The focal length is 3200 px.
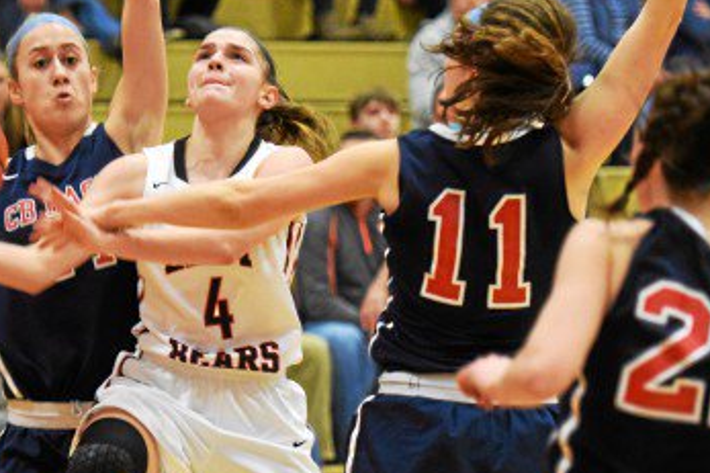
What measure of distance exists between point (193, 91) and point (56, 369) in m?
0.79

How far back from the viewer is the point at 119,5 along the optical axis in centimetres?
1779

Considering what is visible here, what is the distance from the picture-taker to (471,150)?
6802 millimetres

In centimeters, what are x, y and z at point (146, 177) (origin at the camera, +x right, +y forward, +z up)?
(-52, 800, 15)

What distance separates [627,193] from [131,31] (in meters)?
3.13

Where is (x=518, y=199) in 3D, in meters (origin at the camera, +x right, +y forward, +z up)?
(0.35, 6.78, 0.08)

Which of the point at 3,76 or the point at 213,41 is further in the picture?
the point at 3,76

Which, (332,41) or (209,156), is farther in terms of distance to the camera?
(332,41)

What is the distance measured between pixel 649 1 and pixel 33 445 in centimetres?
215

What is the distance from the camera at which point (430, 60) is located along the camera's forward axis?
1628cm

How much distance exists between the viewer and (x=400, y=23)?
60.1 feet

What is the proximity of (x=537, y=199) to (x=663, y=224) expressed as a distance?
4.52 feet

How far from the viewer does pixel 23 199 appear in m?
8.40

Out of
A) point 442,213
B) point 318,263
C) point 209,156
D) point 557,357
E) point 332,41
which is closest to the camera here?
point 557,357

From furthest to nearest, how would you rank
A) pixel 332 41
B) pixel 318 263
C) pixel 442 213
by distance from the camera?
pixel 332 41
pixel 318 263
pixel 442 213

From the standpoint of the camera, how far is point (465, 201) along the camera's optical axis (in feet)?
22.1

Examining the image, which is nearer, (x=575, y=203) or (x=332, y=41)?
(x=575, y=203)

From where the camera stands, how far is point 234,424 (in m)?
7.96

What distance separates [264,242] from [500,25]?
124cm

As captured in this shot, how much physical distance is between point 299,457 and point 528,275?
146 centimetres

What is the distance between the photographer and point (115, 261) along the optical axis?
8230 millimetres

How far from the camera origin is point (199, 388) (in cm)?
798

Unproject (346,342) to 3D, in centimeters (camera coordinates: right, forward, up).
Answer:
(-3, 1357, -45)
